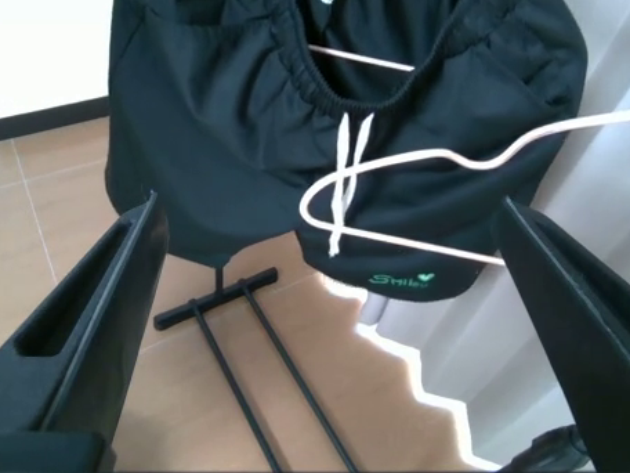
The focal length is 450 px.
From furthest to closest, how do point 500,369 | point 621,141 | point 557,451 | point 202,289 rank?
point 202,289
point 500,369
point 621,141
point 557,451

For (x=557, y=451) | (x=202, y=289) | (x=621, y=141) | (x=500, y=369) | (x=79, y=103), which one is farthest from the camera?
(x=79, y=103)

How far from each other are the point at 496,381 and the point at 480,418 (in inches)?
5.30

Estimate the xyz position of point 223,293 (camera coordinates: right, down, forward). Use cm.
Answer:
(-28.9, 18.0, 137.0)

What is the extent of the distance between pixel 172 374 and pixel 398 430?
2.132 feet

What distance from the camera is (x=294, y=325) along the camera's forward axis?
4.553 feet

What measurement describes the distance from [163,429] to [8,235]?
853 millimetres

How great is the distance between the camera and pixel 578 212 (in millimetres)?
743

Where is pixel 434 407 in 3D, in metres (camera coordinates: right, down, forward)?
(0.345, 0.497, 1.290)

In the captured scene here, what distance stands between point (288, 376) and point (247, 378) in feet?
0.378

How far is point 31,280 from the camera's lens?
1.321 m

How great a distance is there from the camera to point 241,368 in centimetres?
126.0

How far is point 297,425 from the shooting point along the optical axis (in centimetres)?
118.5

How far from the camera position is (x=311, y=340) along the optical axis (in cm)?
136.5

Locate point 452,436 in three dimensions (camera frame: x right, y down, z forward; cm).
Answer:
(38.3, 56.0, 124.2)

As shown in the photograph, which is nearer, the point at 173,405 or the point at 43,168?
the point at 173,405

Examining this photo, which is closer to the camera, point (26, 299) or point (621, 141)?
point (621, 141)

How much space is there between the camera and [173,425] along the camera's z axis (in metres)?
1.127

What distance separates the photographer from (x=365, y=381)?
1.306 m

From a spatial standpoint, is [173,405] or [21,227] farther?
[21,227]

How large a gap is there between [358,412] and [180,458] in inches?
19.20

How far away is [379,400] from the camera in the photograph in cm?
127.4

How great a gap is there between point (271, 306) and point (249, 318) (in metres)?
0.086
